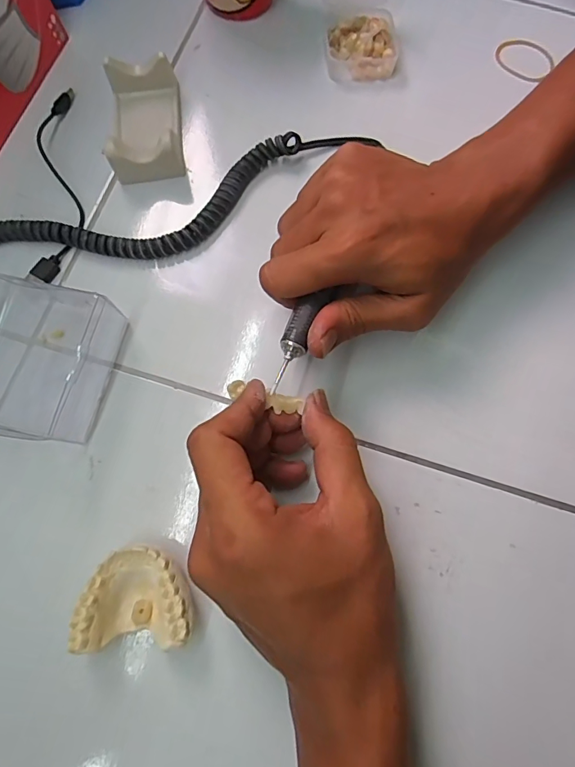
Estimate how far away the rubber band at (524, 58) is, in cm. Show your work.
Opposite edges: (495, 61), (554, 61)
Real size ~ 4.8 cm
Size in the image = 554 - 495 = 59 px
Focal length ~ 450 px
Depth = focal length * real size / size in the image = 450 * 4.8 / 59 = 36.6 cm
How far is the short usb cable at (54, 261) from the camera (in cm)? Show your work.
Opposite edges: (63, 91), (53, 280)
Real size ~ 13.2 cm
Size in the image = sqrt((63 - 53)**2 + (280 - 91)**2) = 189 px
Depth = focal length * real size / size in the image = 450 * 13.2 / 189 = 31.4 cm
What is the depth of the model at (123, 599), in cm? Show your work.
Opposite edges: (72, 615), (194, 615)
Real size ~ 6.3 cm
Size in the image = 194 - 72 = 122 px
Depth = focal length * real size / size in the image = 450 * 6.3 / 122 = 23.2 cm
